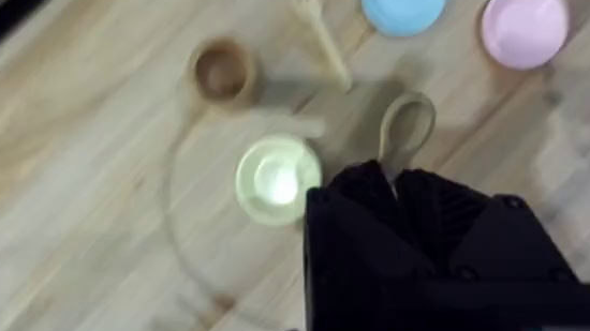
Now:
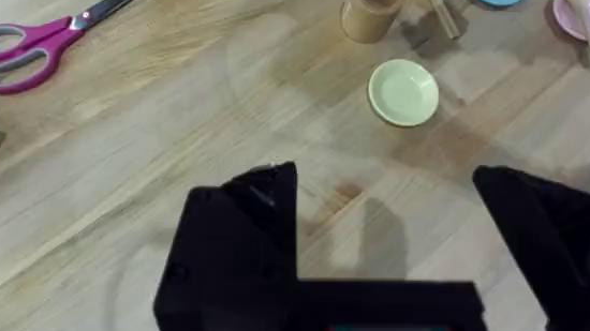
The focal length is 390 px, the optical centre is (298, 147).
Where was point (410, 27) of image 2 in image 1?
[291, 82]
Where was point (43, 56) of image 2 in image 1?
out of view
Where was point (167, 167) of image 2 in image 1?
[26, 298]
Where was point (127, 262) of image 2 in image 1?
out of view
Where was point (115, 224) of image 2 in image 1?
out of view
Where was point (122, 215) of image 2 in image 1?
out of view
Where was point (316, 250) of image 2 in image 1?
out of view
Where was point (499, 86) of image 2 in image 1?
hidden
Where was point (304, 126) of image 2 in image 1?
[166, 234]
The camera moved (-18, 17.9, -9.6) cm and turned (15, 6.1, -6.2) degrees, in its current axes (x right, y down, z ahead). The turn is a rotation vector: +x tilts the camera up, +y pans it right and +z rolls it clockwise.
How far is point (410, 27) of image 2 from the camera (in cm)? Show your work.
Same point in image 1: (291, 82)
Lens distortion: small
Without the rotation = (291, 82) rotated by (-15, -6.1, 6.2) degrees = (251, 182)
Shift in x = 251 - 410 = -159 px
Pixels from centre = 251 - 298 = -47 px
Depth = (focal length * move right - pixels from centre * move ahead) / shift = (390 * (-18) - (-47) * (-9.6)) / (-159) = (-7020 - 451.2) / (-159) = -7471.2 / (-159) = 47.0 cm
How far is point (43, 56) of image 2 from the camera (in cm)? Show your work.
Same point in image 1: out of view, so can't triangulate
Depth by eye: about 40.0 cm
